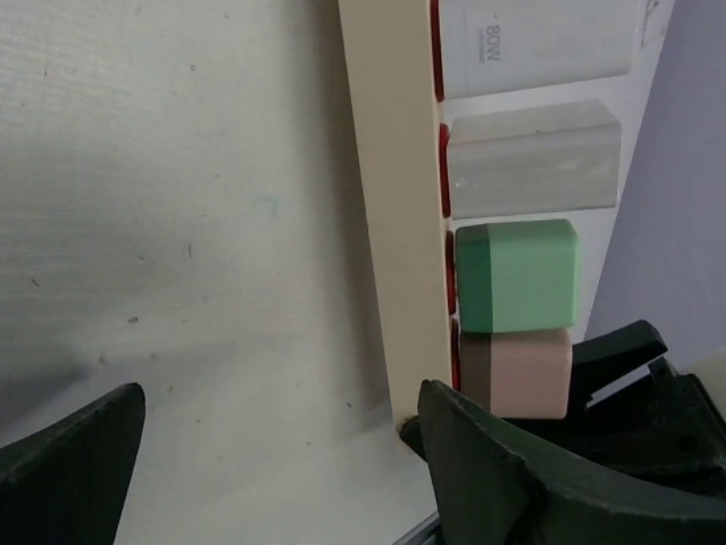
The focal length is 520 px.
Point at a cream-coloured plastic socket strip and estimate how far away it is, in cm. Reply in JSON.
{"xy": [386, 19], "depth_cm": 16.2}
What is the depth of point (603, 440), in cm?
21.9
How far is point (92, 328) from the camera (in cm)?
15.2
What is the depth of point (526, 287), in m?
0.196
